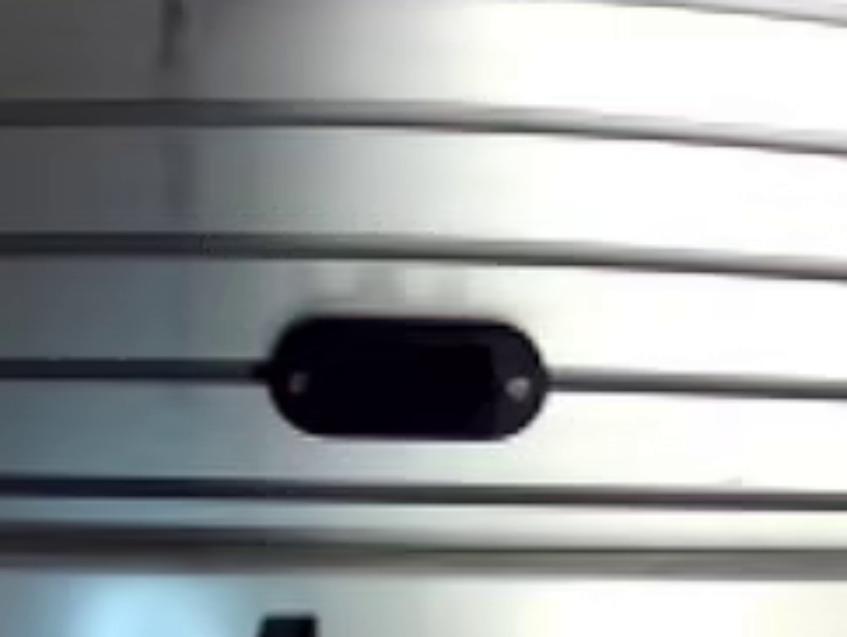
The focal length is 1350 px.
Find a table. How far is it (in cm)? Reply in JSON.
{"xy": [754, 162], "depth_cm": 47.8}
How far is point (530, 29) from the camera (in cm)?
45.2
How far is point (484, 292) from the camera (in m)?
0.50
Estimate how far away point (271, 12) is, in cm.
44.6
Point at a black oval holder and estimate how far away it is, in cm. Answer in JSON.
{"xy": [407, 376], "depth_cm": 49.7}
